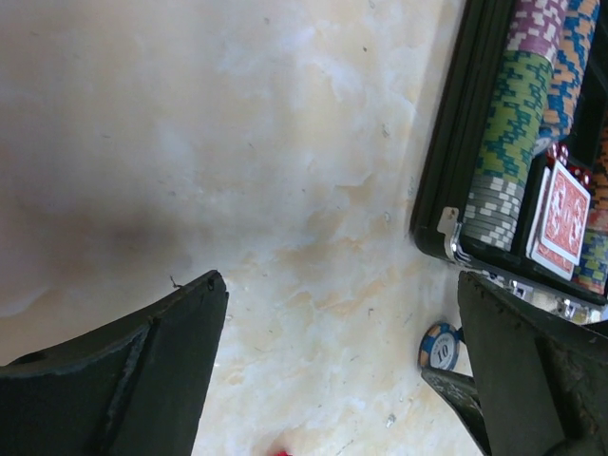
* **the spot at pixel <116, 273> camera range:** 149 millimeters
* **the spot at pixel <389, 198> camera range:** 226 millimeters
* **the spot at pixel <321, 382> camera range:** 213 millimeters
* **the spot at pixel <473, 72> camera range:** 222 millimeters
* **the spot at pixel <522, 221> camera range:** 275 millimeters
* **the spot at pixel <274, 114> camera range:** 177 millimeters
